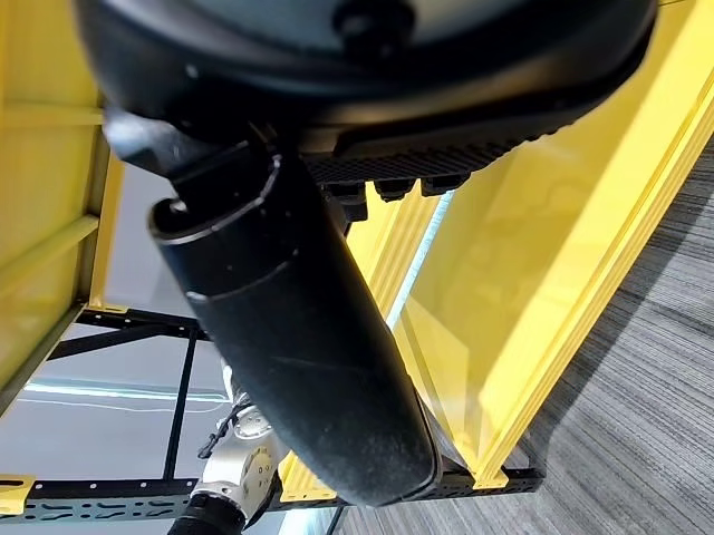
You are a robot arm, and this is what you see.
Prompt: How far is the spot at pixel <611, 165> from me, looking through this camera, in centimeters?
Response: 48.3 cm

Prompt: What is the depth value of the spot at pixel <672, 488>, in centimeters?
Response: 49.5 cm

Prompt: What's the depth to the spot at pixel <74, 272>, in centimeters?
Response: 59.1 cm

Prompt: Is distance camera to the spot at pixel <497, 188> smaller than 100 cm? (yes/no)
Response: yes

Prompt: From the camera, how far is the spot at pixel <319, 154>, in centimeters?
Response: 6.8 cm

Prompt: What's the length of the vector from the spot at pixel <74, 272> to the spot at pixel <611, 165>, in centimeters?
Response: 88.9 cm

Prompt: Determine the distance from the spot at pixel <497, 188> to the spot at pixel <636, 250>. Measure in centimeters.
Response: 27.6 cm

